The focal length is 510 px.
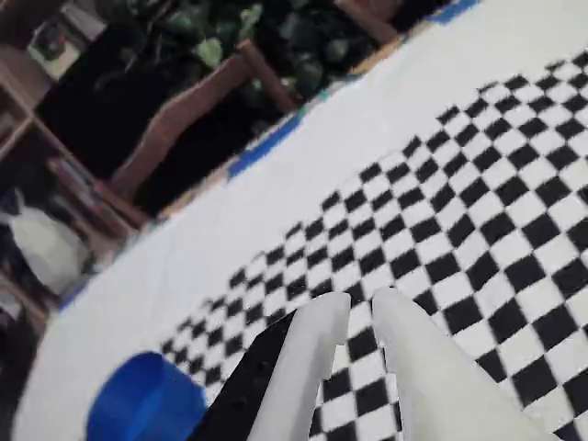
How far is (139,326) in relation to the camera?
46.9 centimetres

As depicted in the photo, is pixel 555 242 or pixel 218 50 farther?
pixel 218 50

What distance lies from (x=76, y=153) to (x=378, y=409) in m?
1.160

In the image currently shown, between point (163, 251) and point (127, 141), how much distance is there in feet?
2.164

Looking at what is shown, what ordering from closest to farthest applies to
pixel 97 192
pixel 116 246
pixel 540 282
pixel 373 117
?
pixel 540 282, pixel 373 117, pixel 97 192, pixel 116 246

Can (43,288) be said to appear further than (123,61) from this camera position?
Yes

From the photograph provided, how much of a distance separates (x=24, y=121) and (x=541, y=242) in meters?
1.250

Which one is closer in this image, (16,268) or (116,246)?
(16,268)

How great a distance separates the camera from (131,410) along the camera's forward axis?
36.0 cm

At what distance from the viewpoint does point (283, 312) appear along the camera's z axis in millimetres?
351

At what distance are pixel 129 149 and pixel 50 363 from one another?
0.691 metres

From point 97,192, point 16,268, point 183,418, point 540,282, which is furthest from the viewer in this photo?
point 16,268

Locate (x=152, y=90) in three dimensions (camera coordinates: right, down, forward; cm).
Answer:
(-39.4, -28.1, 102.6)

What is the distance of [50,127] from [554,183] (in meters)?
1.202

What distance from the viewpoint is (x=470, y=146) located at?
34.7 cm

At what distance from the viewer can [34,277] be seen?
1161 millimetres

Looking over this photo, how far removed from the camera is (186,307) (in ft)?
1.445

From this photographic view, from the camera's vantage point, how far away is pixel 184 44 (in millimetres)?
923

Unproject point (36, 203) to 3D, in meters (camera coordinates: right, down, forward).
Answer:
(-0.835, -0.039, 1.197)

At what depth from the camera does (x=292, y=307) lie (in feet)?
1.146

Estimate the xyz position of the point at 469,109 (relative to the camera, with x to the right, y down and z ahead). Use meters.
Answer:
(0.109, -0.084, 0.376)

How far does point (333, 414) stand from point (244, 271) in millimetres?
196

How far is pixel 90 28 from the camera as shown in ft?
3.405
